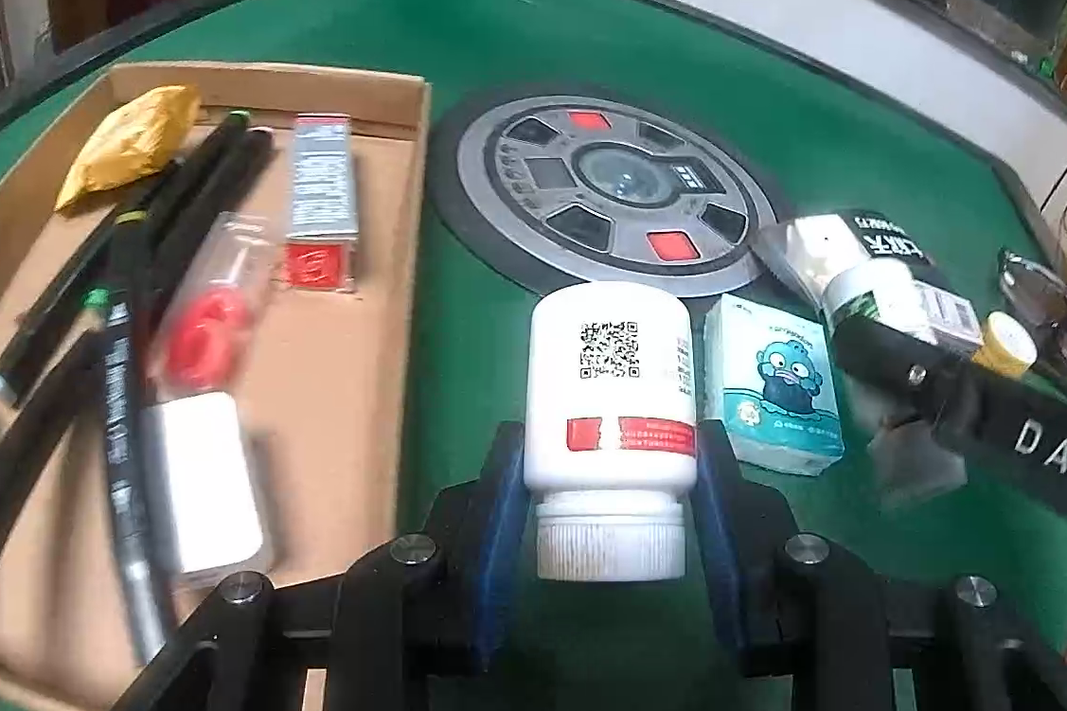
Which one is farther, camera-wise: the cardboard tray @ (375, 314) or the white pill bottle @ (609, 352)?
The cardboard tray.
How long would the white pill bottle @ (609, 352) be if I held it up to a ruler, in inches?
2.2 in.
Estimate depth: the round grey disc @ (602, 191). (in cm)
30.7 cm.
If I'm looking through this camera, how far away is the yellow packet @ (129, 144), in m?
0.182 m.
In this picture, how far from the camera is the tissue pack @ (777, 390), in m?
0.216 m.
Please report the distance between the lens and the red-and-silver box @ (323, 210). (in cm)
19.8 cm.
